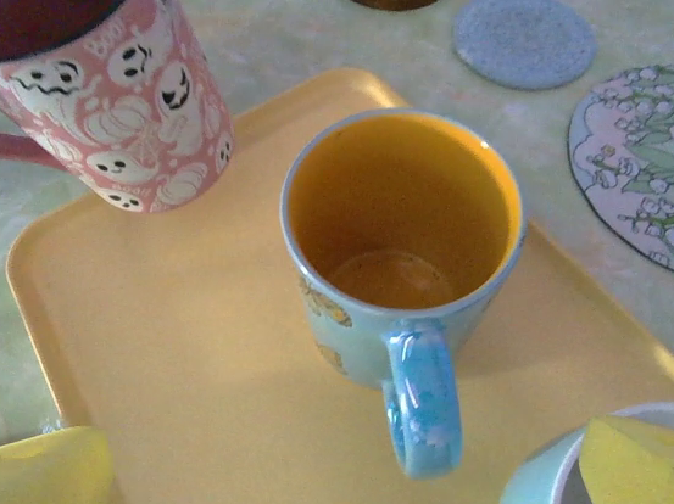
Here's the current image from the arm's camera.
I'm trying to figure out where the cup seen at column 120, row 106 is compared to the tips of the gripper fingers. Can you give me x, y, z in cm? The axes follow the camera: x right, y up, z backward.
-8.5, 9.5, -8.8

